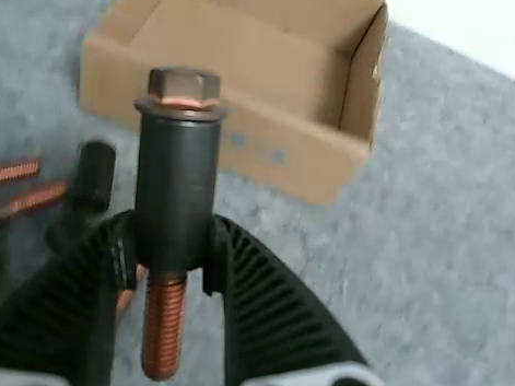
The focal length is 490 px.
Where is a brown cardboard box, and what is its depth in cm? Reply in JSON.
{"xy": [290, 36], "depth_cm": 36.1}
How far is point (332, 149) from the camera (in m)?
0.233
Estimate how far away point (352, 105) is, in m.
0.305
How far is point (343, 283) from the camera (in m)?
0.243
